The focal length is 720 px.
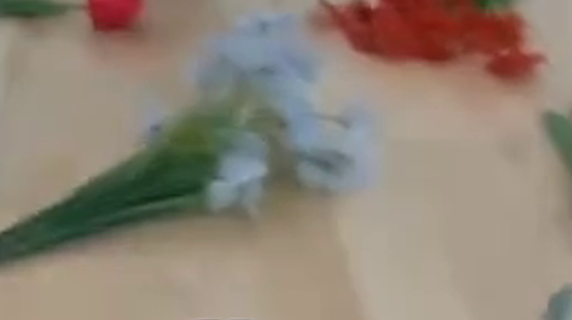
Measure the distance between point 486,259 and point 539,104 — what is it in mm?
160

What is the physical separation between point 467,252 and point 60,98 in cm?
26.3

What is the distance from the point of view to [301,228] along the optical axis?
366mm

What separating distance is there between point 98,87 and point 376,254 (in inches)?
8.77

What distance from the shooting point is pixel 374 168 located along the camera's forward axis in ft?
1.351

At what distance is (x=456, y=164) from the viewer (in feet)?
1.383

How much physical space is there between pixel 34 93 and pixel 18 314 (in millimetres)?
196

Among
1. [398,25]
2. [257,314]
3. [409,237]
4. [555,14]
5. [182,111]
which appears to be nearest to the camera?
[257,314]

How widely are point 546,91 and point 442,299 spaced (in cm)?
21.5

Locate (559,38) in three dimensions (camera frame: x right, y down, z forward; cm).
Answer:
(19.1, -8.5, 56.1)

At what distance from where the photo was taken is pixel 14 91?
1.493 feet

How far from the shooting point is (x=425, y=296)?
1.096 ft

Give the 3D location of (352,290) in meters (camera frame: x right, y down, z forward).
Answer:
(0.029, 0.060, 0.333)

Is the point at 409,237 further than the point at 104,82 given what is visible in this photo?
No

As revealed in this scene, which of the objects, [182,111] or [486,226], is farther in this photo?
[182,111]

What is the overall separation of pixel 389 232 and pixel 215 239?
8.7cm

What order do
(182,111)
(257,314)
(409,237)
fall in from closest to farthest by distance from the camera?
1. (257,314)
2. (409,237)
3. (182,111)

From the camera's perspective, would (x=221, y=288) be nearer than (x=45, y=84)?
Yes

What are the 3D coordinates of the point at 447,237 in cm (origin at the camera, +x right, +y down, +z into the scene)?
(7.8, 3.9, 36.9)

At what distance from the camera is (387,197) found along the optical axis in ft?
1.286

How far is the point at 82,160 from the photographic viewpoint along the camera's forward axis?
39.9 centimetres

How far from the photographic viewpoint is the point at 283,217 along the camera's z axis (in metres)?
0.371

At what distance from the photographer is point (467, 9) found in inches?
20.78
